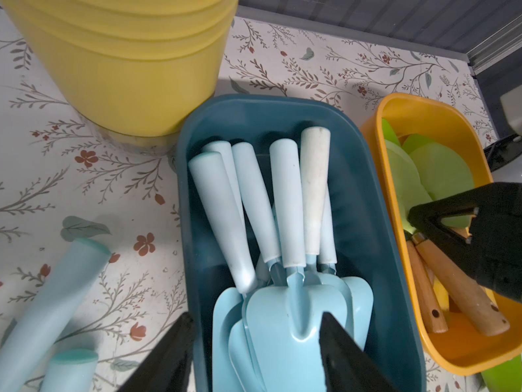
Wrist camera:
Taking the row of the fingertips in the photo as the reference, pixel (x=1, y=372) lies below it.
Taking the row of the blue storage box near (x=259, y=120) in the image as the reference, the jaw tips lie below it.
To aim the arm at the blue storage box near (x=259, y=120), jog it 3 millimeters to the right and 59 millimeters up.
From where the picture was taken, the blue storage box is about 184 millimeters away.
